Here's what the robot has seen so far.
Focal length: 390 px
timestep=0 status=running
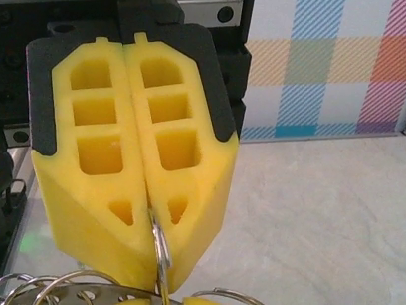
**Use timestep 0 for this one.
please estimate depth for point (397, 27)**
76.0cm

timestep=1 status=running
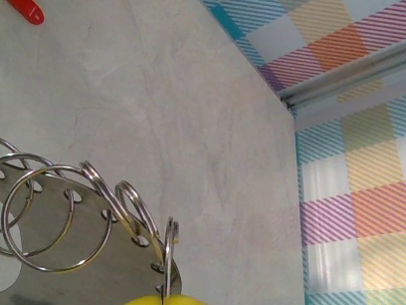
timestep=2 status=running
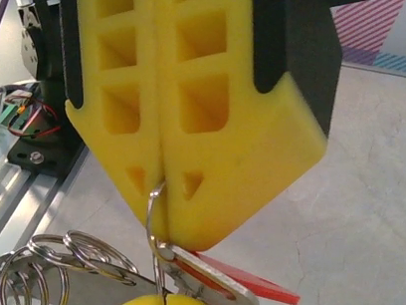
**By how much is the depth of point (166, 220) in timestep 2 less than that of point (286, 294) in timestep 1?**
50.2cm

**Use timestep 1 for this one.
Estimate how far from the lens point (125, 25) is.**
44.8cm

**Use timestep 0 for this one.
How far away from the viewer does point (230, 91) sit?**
15.9cm

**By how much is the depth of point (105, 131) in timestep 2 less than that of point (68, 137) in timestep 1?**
24.8cm

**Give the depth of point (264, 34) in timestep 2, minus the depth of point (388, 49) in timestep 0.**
-71.3cm

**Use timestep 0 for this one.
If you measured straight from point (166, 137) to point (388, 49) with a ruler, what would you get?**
79.2cm

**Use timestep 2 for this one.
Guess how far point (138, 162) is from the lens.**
8.0cm

